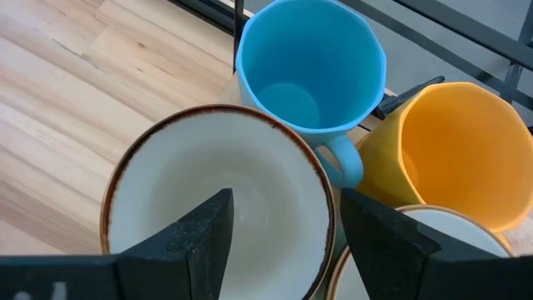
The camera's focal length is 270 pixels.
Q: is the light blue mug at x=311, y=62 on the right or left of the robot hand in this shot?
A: right
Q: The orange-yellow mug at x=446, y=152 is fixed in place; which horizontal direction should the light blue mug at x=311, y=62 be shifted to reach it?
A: right
